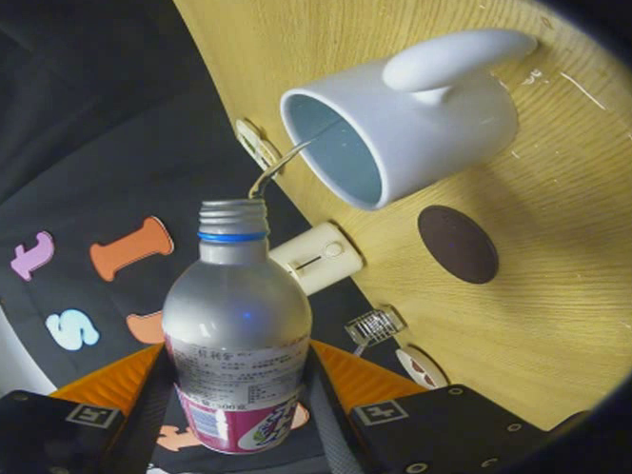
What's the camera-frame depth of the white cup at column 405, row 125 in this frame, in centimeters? I'd estimate 9.9 centimeters.
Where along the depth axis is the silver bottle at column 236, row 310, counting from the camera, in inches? Looks like 3.9 inches.
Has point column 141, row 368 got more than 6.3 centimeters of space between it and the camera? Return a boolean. True
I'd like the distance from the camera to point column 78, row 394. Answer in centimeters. Its depth is about 6.9 centimeters.
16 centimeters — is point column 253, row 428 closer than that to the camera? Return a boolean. True
